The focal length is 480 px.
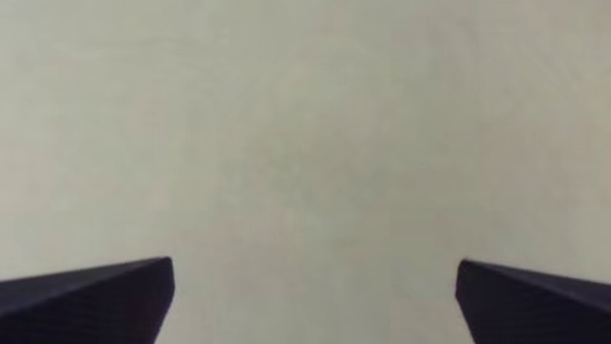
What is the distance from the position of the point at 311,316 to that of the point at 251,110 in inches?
5.61

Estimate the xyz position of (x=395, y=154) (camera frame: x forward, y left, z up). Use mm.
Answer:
(329, -63, 12)

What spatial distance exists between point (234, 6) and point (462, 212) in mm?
232

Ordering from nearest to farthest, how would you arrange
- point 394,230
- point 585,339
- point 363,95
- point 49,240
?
point 585,339 → point 49,240 → point 394,230 → point 363,95

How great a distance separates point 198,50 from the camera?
1.100ft

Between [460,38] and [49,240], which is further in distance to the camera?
[460,38]

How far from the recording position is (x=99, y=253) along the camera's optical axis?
268mm

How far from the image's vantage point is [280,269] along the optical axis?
11.22 inches

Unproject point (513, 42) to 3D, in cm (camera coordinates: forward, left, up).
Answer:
(39.7, -19.0, 11.7)

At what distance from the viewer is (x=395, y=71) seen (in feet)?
1.175

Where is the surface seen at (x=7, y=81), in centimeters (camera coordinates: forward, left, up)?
(30.0, 22.1, 6.5)

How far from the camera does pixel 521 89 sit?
0.376 m

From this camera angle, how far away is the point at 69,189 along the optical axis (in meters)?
0.280

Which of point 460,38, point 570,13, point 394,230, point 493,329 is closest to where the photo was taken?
point 493,329

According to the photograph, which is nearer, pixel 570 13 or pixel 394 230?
pixel 394 230

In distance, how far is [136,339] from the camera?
9.0 cm

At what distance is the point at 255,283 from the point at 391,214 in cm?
10.0

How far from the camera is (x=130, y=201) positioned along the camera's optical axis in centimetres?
28.5

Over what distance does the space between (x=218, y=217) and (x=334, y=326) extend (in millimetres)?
97

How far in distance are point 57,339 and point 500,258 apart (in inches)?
12.03

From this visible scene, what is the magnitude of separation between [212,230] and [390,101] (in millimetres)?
159

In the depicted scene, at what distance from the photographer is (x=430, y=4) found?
1.296ft

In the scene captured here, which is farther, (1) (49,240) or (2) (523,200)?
(2) (523,200)
